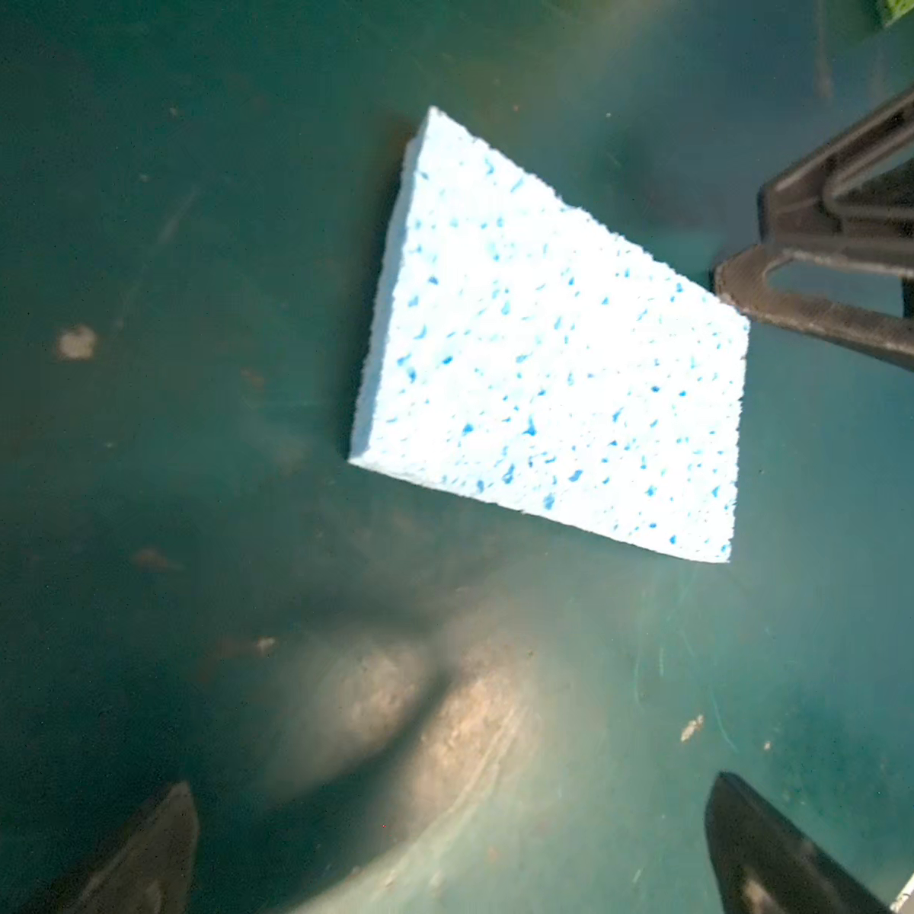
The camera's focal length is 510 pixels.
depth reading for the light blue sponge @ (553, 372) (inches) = 5
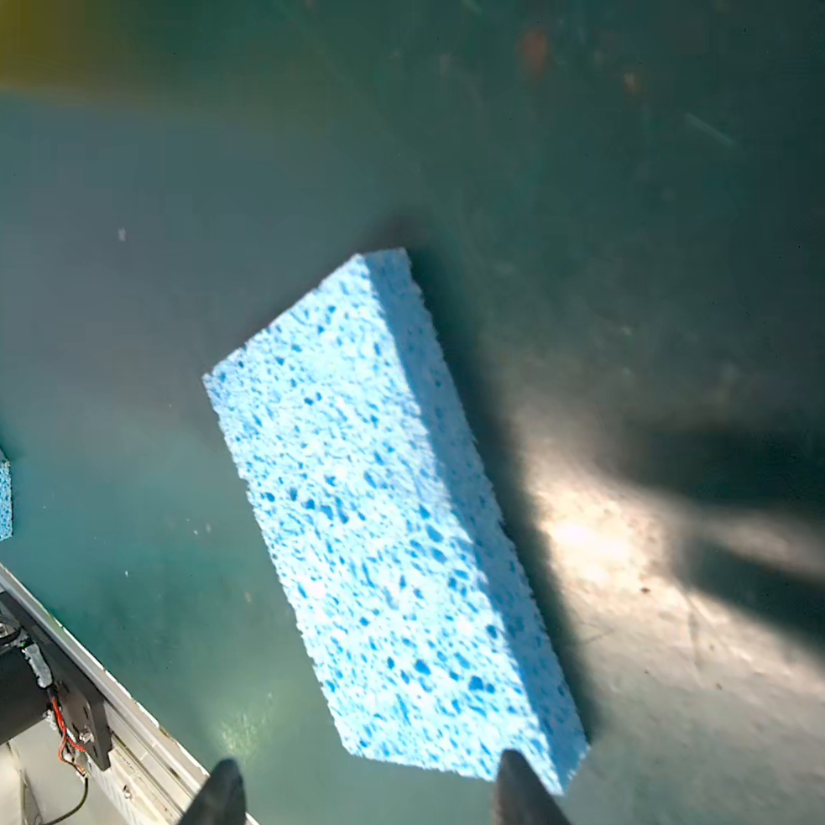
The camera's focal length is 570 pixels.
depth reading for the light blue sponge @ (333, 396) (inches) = 5
